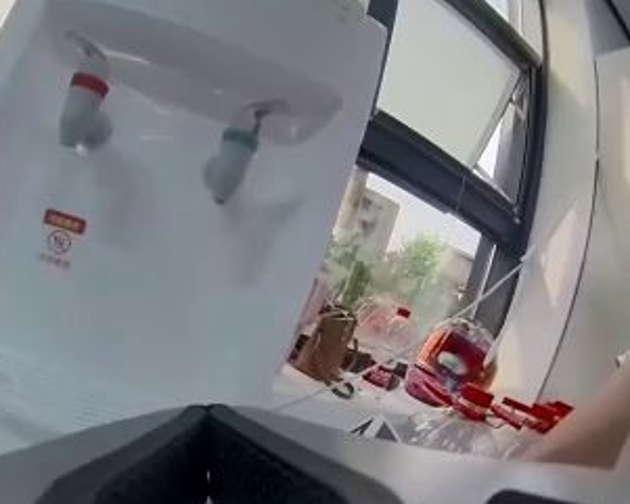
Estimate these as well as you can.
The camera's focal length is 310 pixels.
Which has more distance from the camera: the surface at (239, 76) or the surface at (335, 182)? Answer in JSON.
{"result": "surface at (335, 182)"}
how far away is the surface at (294, 82) from the camera in this shot
(in cm) Roughly is fine. Answer in JSON.
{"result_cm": 23}
What's the spatial distance between the surface at (482, 321) and the surface at (294, 82)? (in cm) Roughly is fine. Answer in JSON.
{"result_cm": 138}
Quick one: depth of the surface at (486, 226)? (in cm) Roughly is fine. Answer in JSON.
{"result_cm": 124}
Compare the depth of the surface at (3, 136) and the surface at (482, 321); which is closer to the camera? Answer in JSON.
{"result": "surface at (3, 136)"}
Give an estimate of the distance between the surface at (239, 76) and the surface at (3, 136). (in cm) Roughly is fine. Answer in JSON.
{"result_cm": 18}
depth from camera for the surface at (183, 80)
(in cm) Roughly is fine. Answer in JSON.
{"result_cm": 20}
